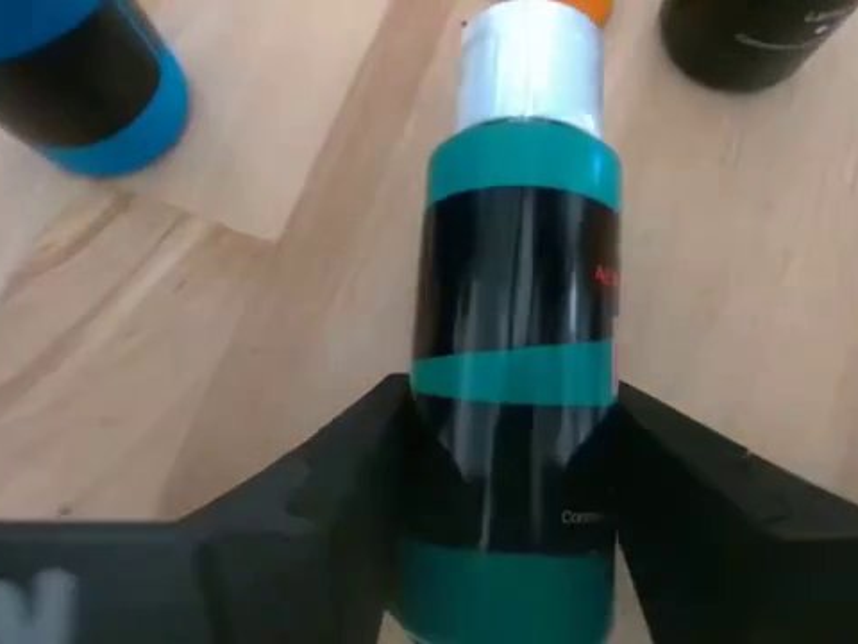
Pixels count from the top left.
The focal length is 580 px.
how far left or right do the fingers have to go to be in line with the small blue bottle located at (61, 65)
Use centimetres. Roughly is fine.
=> 7 cm left
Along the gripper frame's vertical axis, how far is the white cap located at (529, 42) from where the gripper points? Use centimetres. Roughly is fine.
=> 7 cm up
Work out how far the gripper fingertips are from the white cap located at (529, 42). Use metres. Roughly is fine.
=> 0.07 m
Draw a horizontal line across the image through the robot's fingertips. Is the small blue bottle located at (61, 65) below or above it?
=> above
